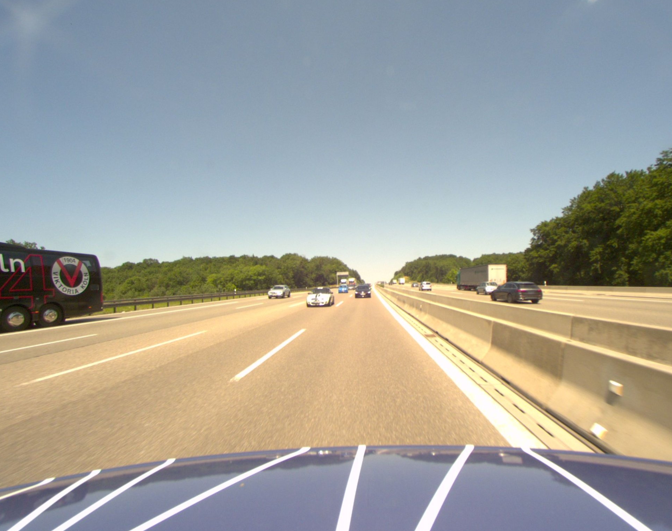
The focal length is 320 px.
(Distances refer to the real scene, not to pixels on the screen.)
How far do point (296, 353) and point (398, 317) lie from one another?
827cm

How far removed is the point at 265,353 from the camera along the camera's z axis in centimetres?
807

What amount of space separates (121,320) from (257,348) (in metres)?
13.5

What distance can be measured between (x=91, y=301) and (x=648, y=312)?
27477 millimetres

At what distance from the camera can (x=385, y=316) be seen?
1552 cm

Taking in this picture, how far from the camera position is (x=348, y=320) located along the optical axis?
14639mm

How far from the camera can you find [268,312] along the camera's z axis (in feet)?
64.7

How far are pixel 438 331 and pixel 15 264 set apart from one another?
19.4 metres

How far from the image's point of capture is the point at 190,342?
10.3 meters

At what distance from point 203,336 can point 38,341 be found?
550 cm

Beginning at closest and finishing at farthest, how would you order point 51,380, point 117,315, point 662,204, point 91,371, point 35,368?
point 51,380, point 91,371, point 35,368, point 117,315, point 662,204

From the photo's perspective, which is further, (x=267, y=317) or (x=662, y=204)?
(x=662, y=204)

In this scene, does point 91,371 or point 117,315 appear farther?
point 117,315

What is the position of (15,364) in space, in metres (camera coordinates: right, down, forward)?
(-7.47, 2.36, 8.04)

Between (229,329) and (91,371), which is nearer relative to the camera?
(91,371)

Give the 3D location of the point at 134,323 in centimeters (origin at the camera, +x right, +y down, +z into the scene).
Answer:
(-987, 293, 1655)

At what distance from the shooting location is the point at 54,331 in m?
14.2

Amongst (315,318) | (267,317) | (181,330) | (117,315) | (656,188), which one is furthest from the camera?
(656,188)

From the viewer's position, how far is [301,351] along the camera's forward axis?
810 cm

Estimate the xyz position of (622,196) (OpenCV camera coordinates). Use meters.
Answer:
(49.94, -11.83, 52.04)

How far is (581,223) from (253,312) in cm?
7160

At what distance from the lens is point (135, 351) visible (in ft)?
29.5

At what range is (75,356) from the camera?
8568mm
